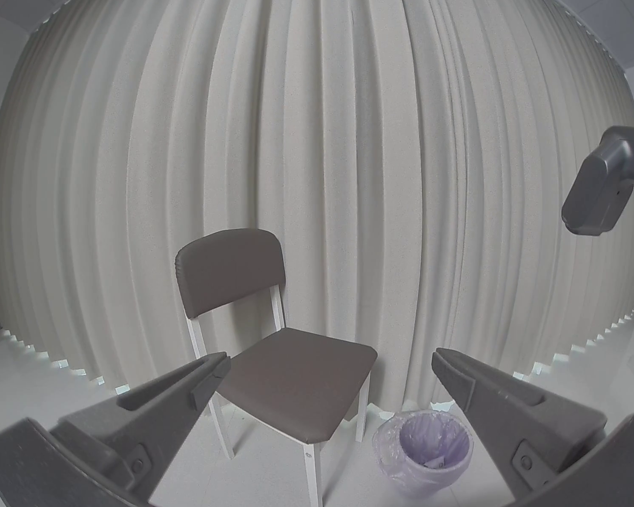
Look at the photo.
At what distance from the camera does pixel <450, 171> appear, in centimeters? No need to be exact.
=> 65 cm.
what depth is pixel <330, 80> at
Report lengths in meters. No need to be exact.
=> 0.65 m.
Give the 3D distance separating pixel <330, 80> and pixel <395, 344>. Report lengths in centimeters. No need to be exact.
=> 101 cm.
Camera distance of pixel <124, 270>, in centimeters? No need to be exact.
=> 71 cm.
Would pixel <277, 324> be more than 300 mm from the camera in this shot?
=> Yes.
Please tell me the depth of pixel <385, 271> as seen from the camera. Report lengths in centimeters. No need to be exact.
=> 79 cm.
